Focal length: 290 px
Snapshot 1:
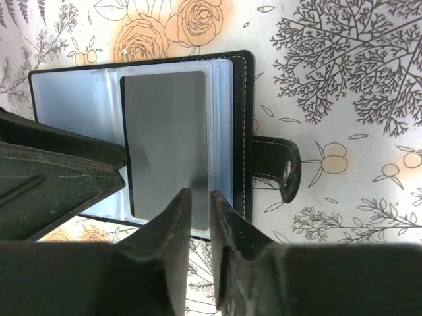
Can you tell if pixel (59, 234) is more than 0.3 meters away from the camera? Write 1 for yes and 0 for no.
0
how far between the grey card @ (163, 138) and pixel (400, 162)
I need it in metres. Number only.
0.114
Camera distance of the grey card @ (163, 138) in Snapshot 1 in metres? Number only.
0.160
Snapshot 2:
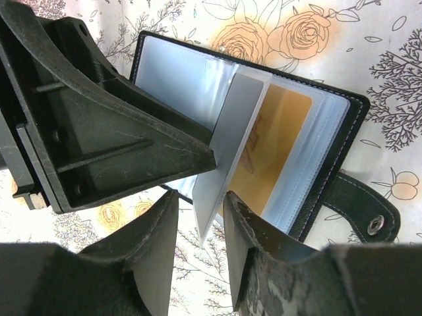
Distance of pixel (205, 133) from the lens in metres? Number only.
0.187
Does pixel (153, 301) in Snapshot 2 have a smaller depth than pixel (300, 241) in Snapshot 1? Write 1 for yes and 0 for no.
1
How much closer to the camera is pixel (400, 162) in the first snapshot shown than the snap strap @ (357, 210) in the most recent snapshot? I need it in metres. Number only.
0.033
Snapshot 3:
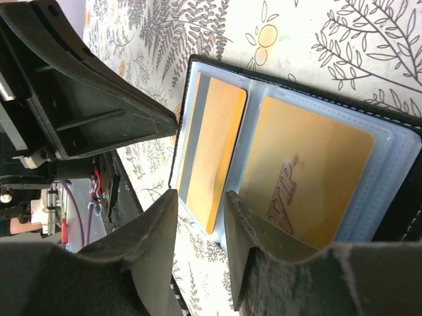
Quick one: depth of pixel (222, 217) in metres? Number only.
0.160
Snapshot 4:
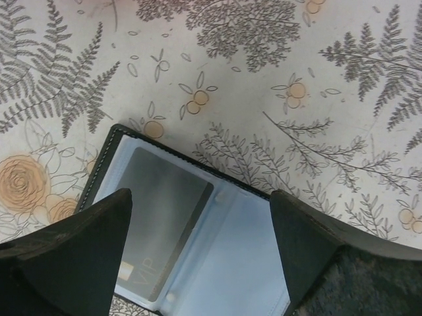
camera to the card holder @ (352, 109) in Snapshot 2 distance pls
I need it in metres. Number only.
0.153
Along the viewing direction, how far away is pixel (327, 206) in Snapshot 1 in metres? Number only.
0.139
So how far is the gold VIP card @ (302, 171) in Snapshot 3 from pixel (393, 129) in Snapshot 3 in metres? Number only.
0.035
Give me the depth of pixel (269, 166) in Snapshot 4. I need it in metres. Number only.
0.183
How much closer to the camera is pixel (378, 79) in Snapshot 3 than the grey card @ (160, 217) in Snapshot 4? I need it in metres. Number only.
0.075
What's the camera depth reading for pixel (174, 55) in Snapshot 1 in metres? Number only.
0.157
